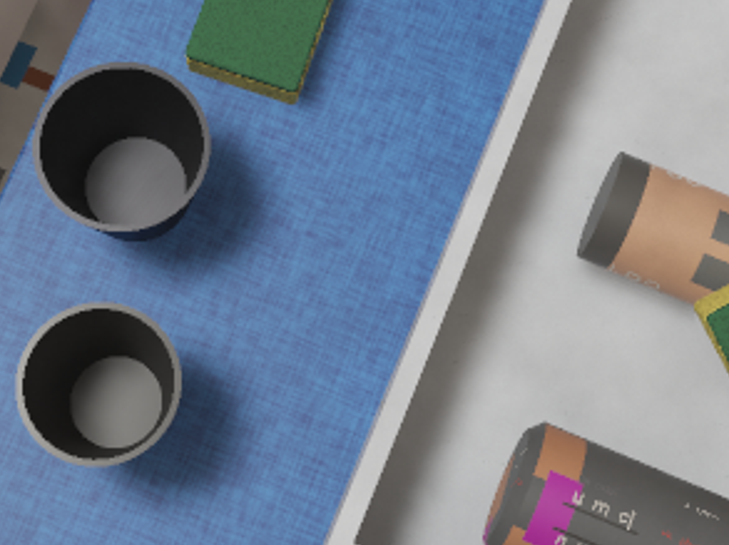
- How far would I have to move to get from the sponge at (267, 1) to point (192, 381) in a straight line?
- 194 mm
- Taking 400 mm as the threshold, is the sponge at (267, 1) beyond it from the camera?
- yes
- Say how far point (516, 451) is from the cup at (123, 150).
- 247 mm
